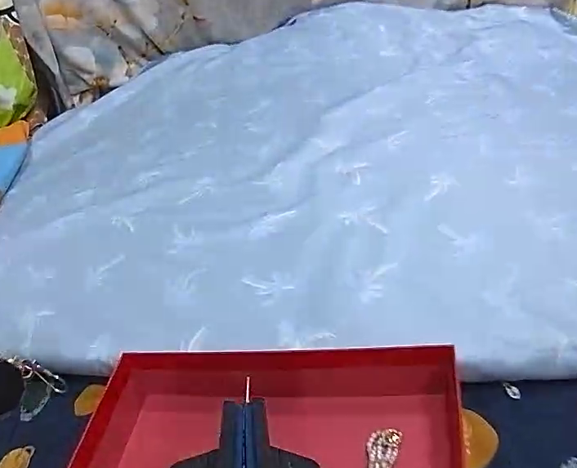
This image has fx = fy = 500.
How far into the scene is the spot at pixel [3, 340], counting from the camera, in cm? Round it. 42cm
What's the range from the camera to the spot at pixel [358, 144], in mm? 597mm
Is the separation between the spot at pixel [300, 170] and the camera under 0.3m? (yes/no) no
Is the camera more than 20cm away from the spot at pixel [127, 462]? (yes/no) yes
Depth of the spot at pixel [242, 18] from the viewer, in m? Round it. 1.01m
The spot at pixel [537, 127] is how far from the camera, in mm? 575mm
